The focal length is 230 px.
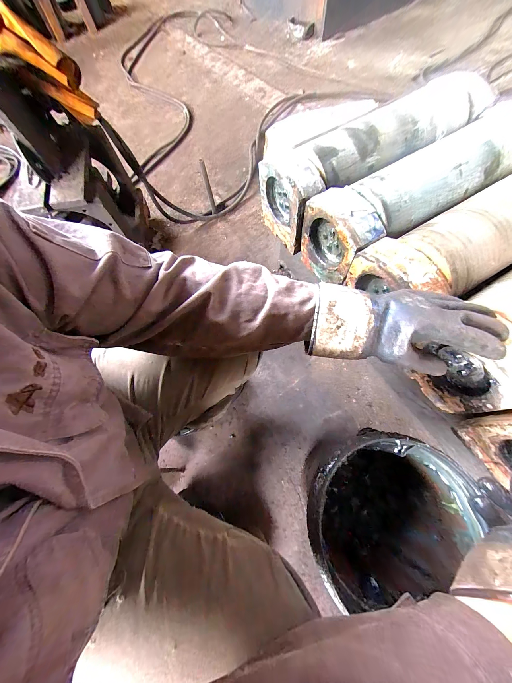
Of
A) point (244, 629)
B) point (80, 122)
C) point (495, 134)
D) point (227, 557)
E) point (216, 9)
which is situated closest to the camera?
point (244, 629)

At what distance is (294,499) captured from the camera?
0.68 metres

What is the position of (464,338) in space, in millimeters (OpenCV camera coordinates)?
(254, -4, 284)

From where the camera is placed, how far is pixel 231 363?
382mm

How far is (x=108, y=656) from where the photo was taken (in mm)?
238

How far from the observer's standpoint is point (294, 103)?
45.23 inches

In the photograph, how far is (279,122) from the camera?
1.13 metres

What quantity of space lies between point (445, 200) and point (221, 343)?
0.52 metres

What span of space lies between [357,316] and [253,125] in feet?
4.34

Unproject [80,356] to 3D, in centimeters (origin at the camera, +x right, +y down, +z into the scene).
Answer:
(-19.5, 1.6, 25.9)

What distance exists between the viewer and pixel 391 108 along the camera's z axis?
493 mm

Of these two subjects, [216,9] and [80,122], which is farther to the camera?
[216,9]

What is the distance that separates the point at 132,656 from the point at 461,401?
550 millimetres

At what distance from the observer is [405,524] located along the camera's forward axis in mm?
589

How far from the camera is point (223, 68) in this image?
118.6cm

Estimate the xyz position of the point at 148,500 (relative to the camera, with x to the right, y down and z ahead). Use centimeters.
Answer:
(-18.0, 26.5, 38.9)

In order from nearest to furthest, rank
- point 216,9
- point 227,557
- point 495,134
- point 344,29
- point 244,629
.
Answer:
point 244,629, point 227,557, point 495,134, point 216,9, point 344,29

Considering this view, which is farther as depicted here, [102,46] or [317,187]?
[102,46]

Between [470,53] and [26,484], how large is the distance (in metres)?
2.51

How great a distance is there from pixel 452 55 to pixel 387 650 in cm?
242.2

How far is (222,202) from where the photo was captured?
1.04 m

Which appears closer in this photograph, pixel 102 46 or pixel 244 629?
pixel 244 629

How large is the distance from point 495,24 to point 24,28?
2449mm
